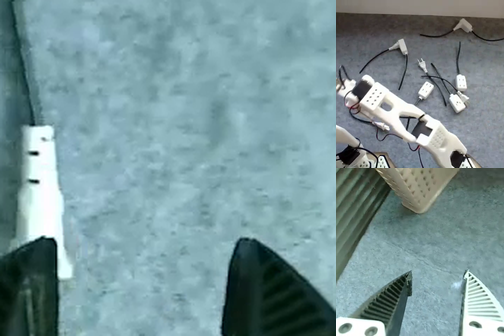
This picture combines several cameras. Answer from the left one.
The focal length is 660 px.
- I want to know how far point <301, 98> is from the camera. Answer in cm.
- Approximately 17.2 centimetres
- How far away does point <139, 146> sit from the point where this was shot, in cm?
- Approximately 17.4 centimetres
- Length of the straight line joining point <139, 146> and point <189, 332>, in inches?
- Approximately 2.4 inches
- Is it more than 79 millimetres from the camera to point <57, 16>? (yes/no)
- Yes
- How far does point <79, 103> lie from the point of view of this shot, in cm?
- Approximately 16.8 centimetres
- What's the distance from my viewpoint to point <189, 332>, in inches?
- Approximately 7.9 inches
